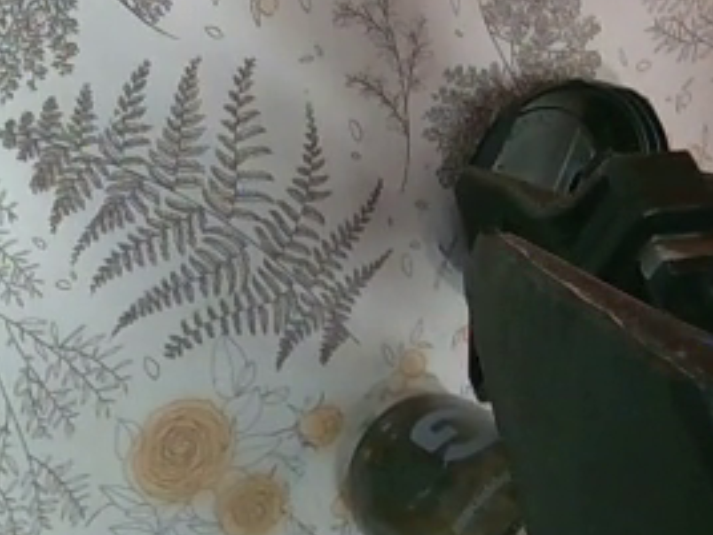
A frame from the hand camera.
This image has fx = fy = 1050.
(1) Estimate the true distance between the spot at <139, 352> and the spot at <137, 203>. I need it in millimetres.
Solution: 53
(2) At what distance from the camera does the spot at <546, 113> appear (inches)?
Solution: 16.2
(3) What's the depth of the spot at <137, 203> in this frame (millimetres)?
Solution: 335
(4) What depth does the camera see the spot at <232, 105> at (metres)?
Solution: 0.343
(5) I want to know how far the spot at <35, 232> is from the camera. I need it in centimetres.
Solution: 31.9
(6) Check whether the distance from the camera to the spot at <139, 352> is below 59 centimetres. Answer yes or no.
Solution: Yes
